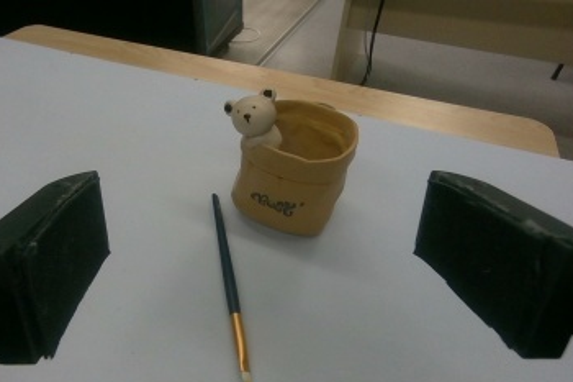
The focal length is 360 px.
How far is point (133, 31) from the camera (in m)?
1.426
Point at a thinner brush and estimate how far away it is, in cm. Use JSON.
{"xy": [230, 281], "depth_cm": 24.1}
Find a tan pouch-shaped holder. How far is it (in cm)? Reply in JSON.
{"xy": [293, 166], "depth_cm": 22.2}
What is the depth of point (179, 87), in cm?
42.8
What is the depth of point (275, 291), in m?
0.239
